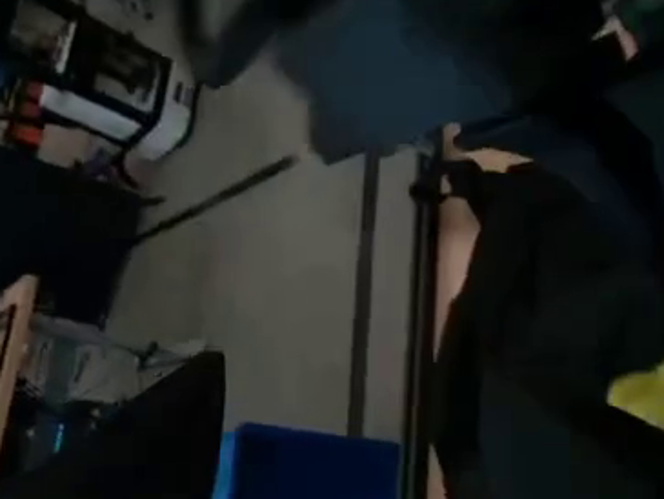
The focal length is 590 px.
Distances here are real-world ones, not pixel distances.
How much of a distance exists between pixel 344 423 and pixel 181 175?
2108 millimetres

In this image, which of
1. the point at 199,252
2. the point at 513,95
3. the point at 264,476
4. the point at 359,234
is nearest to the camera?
the point at 513,95

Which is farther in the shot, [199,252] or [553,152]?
[199,252]

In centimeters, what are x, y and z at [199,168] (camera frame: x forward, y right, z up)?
(329.3, -75.6, 45.5)

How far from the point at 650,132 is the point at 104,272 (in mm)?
3653

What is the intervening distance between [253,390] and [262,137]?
123.7 centimetres

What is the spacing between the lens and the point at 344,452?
59.68 inches

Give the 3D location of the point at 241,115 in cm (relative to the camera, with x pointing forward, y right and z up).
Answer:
(309.7, -48.6, 70.1)

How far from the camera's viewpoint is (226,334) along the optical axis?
2541 mm

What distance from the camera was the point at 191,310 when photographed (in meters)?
2.832

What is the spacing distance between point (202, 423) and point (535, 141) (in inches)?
4.65

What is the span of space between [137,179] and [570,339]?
378.0 centimetres

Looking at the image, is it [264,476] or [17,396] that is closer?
[264,476]

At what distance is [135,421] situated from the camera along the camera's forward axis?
7.2 centimetres

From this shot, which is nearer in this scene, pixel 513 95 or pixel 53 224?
pixel 513 95

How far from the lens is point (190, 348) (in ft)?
8.950

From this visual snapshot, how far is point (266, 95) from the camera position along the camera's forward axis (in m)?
2.949

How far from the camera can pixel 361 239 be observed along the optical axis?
6.812ft

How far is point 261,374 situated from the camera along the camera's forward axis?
2.272 metres

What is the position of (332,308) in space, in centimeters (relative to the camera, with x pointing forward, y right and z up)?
(208.0, -0.6, -21.0)

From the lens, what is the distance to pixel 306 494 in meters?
1.422

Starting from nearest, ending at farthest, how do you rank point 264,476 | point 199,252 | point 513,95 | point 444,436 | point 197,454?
point 197,454 < point 513,95 < point 444,436 < point 264,476 < point 199,252

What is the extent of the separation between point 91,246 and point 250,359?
1637mm
